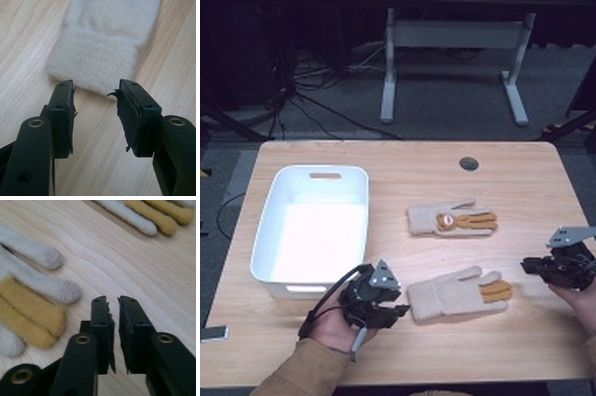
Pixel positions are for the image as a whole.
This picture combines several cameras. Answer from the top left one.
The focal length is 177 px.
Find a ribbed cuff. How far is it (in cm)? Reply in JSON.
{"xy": [94, 61], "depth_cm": 14.9}
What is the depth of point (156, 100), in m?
0.163
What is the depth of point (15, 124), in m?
0.143
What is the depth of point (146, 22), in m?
0.167
